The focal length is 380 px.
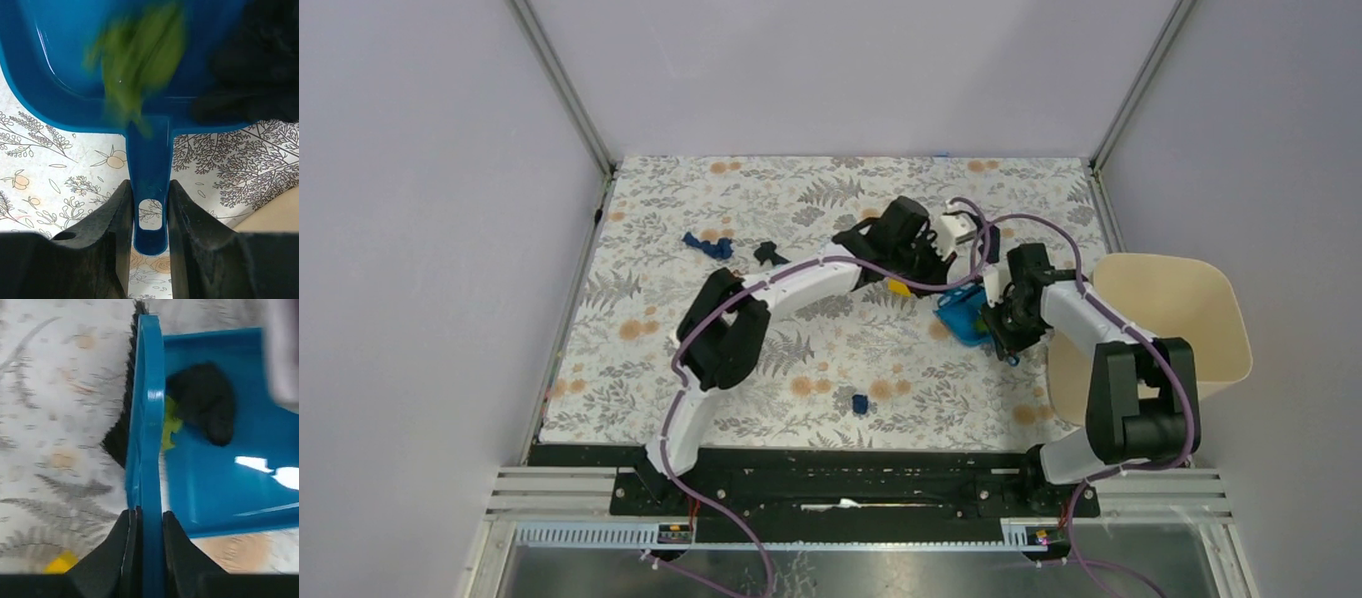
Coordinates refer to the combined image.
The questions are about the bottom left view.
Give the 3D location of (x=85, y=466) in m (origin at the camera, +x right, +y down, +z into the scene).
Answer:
(-0.040, 0.012, 0.241)

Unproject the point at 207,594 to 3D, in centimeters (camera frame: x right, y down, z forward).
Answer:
(0.5, 1.3, 3.3)

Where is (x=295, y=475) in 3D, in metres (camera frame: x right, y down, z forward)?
(0.092, 0.017, 0.237)

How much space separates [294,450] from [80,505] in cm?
14.0

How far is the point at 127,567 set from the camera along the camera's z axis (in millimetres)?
85

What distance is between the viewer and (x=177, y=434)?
0.240 metres

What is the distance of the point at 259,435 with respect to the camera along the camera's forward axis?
0.790 feet

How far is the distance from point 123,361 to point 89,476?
77 mm

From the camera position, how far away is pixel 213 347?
0.800 feet

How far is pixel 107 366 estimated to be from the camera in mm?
248

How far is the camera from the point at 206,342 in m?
0.240

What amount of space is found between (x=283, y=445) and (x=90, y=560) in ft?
0.594

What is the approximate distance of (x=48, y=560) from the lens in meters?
0.234

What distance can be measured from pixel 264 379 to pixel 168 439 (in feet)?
0.241

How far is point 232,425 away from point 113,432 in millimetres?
74

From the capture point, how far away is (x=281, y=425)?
0.790ft

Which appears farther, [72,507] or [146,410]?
[72,507]

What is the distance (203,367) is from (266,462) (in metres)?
0.072

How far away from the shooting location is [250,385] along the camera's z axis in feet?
0.800

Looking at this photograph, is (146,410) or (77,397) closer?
(146,410)
